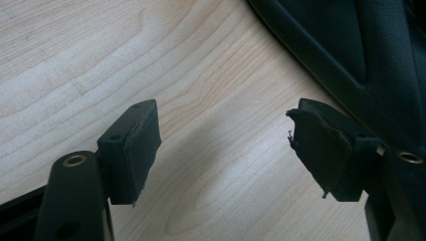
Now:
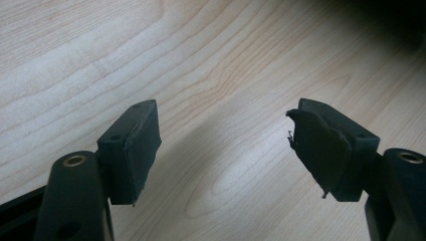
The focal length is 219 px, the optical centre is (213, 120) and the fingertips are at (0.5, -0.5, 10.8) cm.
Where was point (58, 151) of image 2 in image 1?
[36, 171]
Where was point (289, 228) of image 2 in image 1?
out of view
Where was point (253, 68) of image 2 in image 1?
[236, 79]
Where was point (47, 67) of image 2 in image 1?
[24, 87]
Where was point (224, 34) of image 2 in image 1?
[205, 46]
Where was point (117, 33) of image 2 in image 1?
[95, 50]
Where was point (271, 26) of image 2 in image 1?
[254, 35]
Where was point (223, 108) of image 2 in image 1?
[205, 122]
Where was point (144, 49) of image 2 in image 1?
[122, 65]
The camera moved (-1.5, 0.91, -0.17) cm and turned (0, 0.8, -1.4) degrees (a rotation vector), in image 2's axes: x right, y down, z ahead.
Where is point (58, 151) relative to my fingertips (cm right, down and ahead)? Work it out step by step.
Same point in image 1: (36, 171)
Lens distortion: small
Without the rotation = (36, 171) rotated by (0, -0.8, 1.4) degrees = (30, 167)
Parallax in x = 30 - 58 = -28 px
Pixels from centre = 30 - 213 = -183 px
Depth = (focal length · move right - pixels from centre · move ahead) / parallax = (219 · (-1.5) - (-183) · (-0.17)) / (-28) = (-328.5 - 31.11) / (-28) = -359.61 / (-28) = 12.8 cm
Right of the camera = (x - centre x) · depth / focal length = (58 - 213) · 12.8 / 219 = -9.1 cm
Down from the camera = (y - centre y) · depth / focal length = (151 - 120) · 12.8 / 219 = 1.8 cm
From the fingertips = (right, down, depth) - fingertips = (-9.1, 1.8, 12.8) - (0.5, -0.5, 10.8) = (-9.6, 2.3, 2.0) cm
If I closed now, would that point be between the fingertips? no
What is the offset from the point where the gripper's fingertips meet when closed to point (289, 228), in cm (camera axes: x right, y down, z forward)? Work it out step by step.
Same point in image 1: out of view, so can't triangulate
Depth by eye ≈ 15.0 cm
Right of the camera = (x - centre x) · depth / focal length = (289 - 213) · 15.0 / 219 = 5.2 cm
Down from the camera = (y - centre y) · depth / focal length = (228 - 120) · 15.0 / 219 = 7.4 cm
From the fingertips = (right, down, depth) - fingertips = (5.2, 7.4, 15.0) - (0.5, -0.5, 10.8) = (4.7, 7.9, 4.2) cm
If I closed now, would that point be between the fingertips? no
